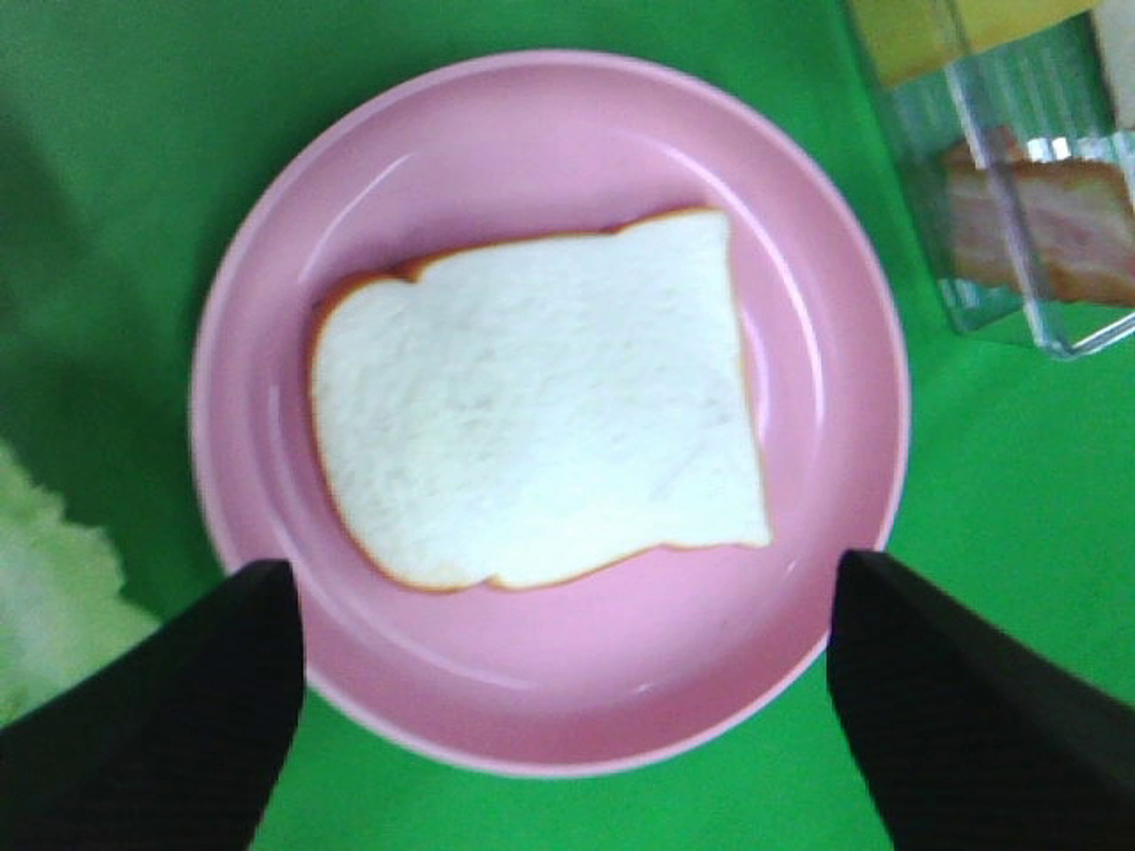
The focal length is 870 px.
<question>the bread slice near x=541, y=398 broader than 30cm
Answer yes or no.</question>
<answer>no</answer>
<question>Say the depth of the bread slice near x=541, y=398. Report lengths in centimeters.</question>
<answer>The camera is separated from the bread slice near x=541, y=398 by 24.3cm.</answer>
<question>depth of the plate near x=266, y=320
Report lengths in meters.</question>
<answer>The plate near x=266, y=320 sits 0.231m from the camera.</answer>
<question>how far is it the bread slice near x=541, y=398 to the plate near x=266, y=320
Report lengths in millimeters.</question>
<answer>The distance of the bread slice near x=541, y=398 from the plate near x=266, y=320 is about 76mm.</answer>
